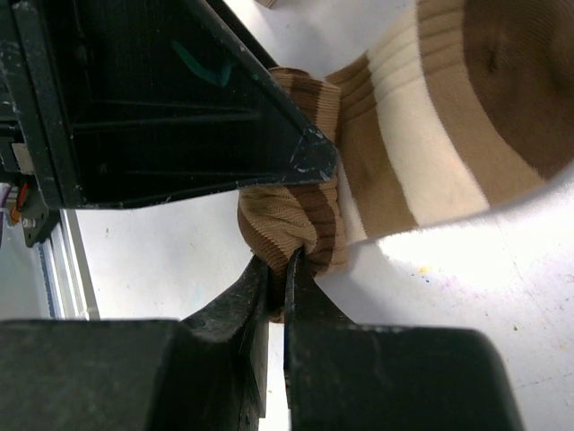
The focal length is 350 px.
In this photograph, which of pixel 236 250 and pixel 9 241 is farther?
pixel 9 241

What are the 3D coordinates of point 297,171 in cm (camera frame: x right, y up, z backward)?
(0.1, 1.4, -11.9)

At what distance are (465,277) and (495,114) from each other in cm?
5.7

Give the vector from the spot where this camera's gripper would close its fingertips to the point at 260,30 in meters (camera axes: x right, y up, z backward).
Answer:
(-0.013, 0.119, -0.044)

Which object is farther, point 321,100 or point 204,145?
point 321,100

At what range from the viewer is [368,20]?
6.07 inches

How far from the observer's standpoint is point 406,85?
0.126m

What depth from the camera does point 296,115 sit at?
107 millimetres

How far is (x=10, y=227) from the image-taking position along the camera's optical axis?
1.396 feet

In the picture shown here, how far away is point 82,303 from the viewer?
308mm

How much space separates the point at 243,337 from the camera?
6.3 cm

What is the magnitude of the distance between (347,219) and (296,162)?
44mm

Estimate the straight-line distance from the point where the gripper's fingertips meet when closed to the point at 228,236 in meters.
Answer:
0.063

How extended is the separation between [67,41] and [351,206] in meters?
0.108

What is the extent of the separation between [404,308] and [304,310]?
0.072 metres

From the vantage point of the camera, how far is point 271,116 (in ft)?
0.348

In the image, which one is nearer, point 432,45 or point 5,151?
point 5,151

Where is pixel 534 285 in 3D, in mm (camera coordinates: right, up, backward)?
(79, -23, -114)

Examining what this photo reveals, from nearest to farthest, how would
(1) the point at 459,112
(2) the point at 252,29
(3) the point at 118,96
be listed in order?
(3) the point at 118,96 < (1) the point at 459,112 < (2) the point at 252,29

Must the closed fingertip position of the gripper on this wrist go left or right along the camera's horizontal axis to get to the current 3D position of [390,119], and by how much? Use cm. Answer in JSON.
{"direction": "right", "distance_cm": 4.2}

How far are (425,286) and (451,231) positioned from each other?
0.024m

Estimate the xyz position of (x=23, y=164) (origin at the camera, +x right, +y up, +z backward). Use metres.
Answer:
(-0.075, 0.013, -0.096)

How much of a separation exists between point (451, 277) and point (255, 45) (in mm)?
123

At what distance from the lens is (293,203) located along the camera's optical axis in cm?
13.7

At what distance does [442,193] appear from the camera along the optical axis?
124 millimetres

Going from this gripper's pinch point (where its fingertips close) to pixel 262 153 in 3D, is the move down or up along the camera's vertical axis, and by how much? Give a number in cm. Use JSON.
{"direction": "up", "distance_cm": 3.8}

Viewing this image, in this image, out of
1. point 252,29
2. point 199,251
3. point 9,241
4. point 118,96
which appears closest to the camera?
point 118,96
